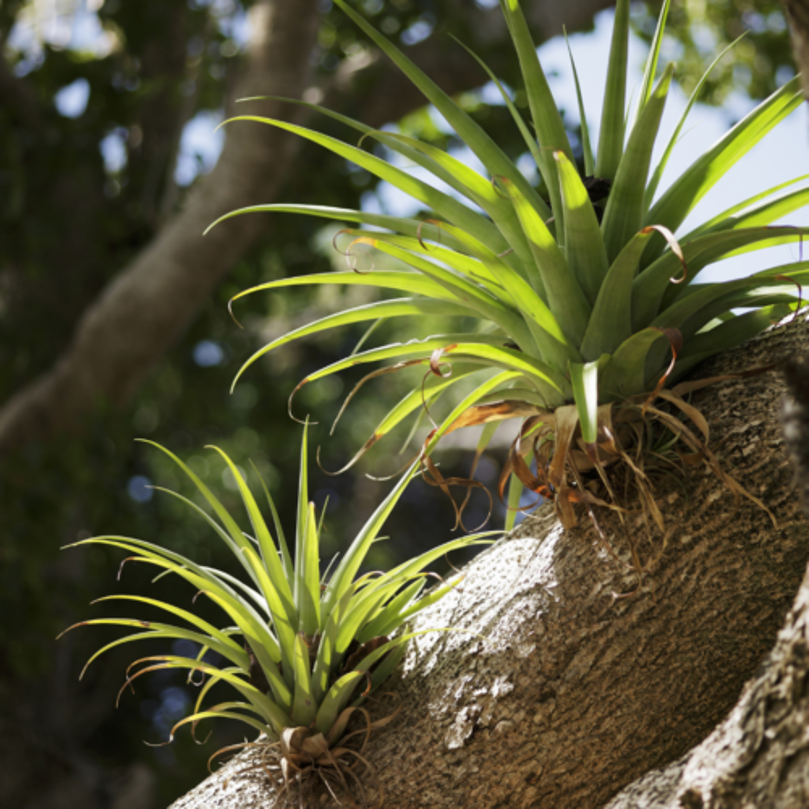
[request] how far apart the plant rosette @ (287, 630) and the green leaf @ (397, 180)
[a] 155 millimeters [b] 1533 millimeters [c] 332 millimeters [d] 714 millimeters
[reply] c
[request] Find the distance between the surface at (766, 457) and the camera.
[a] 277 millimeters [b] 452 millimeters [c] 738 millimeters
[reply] c
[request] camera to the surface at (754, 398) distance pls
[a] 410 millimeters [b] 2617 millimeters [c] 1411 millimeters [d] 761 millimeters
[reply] d
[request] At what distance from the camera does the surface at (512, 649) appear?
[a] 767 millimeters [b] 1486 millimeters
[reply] a
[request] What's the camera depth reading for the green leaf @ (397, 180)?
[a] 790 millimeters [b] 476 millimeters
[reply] a
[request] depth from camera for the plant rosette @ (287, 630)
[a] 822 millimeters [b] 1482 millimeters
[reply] a
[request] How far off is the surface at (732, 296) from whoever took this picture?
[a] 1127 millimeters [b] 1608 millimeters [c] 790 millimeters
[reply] c
